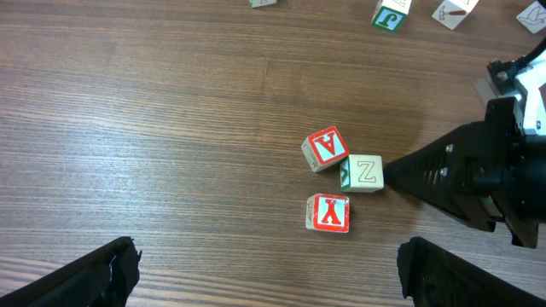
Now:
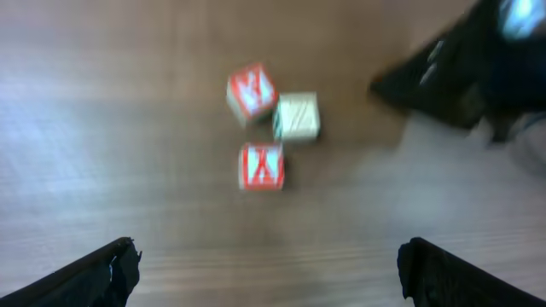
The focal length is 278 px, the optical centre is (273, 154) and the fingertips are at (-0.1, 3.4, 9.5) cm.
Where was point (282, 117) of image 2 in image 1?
[351, 173]
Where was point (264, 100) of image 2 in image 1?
[336, 156]
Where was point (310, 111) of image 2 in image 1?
[375, 170]
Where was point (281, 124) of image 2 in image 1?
[349, 178]
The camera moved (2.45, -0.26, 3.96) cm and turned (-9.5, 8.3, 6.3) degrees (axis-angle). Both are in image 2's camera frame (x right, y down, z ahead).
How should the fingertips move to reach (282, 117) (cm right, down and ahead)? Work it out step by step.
Same point in image 1: (351, 173)
Lens distortion: small
Without the rotation = (351, 173) rotated by (9.5, -8.3, -6.3) degrees = (308, 121)
Parallax in x = 308 − 282 = 26 px
Pixels from centre = 308 − 273 = 35 px
Depth = (focal length × move right − pixels from centre × move ahead) / parallax = (278 × 2.45 − 35 × 3.96) / 26 = (681.1 − 138.6) / 26 = 542.5 / 26 = 20.9 cm
Right of the camera = (x − centre x) × depth / focal length = (282 − 273) × 20.9 / 278 = 0.7 cm
Down from the camera = (y − centre y) × depth / focal length = (117 − 154) × 20.9 / 278 = -2.8 cm
From the fingertips = (right, down, depth) − fingertips = (0.7, -2.8, 20.9) − (-0.1, 3.4, 9.5) = (0.8, -6.2, 11.4) cm
Between the fingers? no
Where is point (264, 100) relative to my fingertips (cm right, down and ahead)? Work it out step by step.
Same point in image 1: (336, 156)
Lens distortion: small
Without the rotation = (336, 156) rotated by (9.5, -8.3, -6.3) degrees = (293, 105)
Parallax in x = 293 − 264 = 29 px
Pixels from centre = 293 − 273 = 20 px
Depth = (focal length × move right − pixels from centre × move ahead) / parallax = (278 × 2.45 − 20 × 3.96) / 29 = (681.1 − 79.2) / 29 = 601.9 / 29 = 20.8 cm
Right of the camera = (x − centre x) × depth / focal length = (264 − 273) × 20.8 / 278 = -0.7 cm
Down from the camera = (y − centre y) × depth / focal length = (100 − 154) × 20.8 / 278 = -4.0 cm
From the fingertips = (right, down, depth) − fingertips = (-0.7, -4.0, 20.8) − (-0.1, 3.4, 9.5) = (-0.6, -7.4, 11.3) cm
Between the fingers? no
